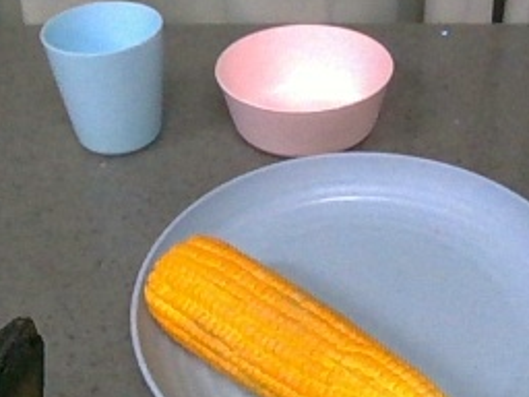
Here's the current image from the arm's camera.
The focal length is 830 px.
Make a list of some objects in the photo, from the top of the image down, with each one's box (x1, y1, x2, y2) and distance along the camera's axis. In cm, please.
1. light blue cup: [41, 0, 163, 155]; 50.5 cm
2. pink bowl: [215, 25, 395, 157]; 61.2 cm

